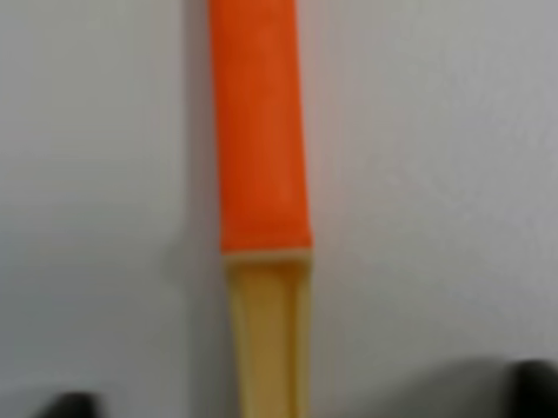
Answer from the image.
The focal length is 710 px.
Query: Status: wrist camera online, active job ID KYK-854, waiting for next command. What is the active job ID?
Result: KYK-854
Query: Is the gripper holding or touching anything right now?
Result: No, nothing that can be seen.
Query: What's the depth to the spot at pixel (x=370, y=345)?
Result: 117mm
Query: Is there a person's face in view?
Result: No.
Query: how far away is the spot at pixel (x=107, y=314) from the camera in this shot
Result: 121mm
Query: I'd like the distance from the camera to the spot near (x=257, y=132).
Result: 116mm
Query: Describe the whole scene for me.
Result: A long, narrow object with a bright orange section and a yellowish-tan section lies on a plain light grey surface. The picture is blurry, with dark shapes at the two bottom corners that are probably the gripper's fingertips. Soft shadows fall on the surface.
